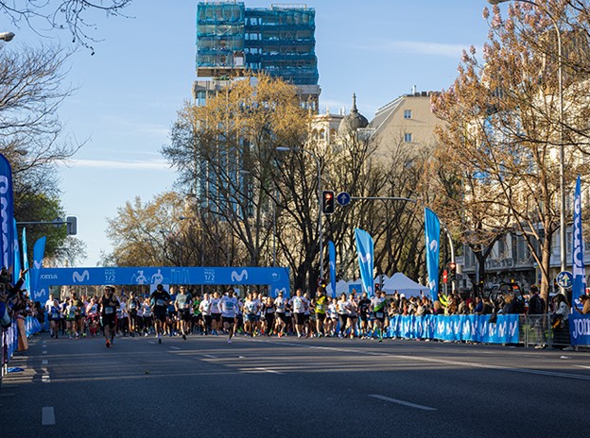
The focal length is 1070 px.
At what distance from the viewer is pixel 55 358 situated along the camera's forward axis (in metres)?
25.1

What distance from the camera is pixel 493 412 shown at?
1088cm

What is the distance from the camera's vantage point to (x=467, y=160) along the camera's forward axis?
139ft

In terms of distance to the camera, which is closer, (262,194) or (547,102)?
(547,102)

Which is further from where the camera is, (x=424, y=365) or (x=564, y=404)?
(x=424, y=365)

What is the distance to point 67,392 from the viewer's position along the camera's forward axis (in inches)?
578

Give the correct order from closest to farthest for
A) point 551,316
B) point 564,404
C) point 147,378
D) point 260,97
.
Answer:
1. point 564,404
2. point 147,378
3. point 551,316
4. point 260,97

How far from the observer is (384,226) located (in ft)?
238

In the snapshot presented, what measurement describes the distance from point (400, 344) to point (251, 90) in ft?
100

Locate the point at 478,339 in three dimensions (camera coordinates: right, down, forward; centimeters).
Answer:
(585, 384, 3410)

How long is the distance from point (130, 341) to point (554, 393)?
82.8 ft

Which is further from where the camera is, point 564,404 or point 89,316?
point 89,316

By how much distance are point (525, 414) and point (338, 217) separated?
2159 inches

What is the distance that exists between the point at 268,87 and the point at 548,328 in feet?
109

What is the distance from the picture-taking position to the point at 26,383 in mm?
16764

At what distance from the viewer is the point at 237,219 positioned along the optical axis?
6571 centimetres

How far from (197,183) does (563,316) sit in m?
37.4

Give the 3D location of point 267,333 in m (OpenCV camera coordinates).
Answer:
(-1.15, 4.73, 44.13)

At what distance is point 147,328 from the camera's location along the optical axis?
4746 cm

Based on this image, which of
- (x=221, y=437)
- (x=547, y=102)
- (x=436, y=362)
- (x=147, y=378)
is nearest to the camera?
(x=221, y=437)

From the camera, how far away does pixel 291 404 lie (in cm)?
1207

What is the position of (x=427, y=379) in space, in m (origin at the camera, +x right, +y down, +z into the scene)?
(1.94, 2.34, 15.62)

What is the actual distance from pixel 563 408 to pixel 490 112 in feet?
104
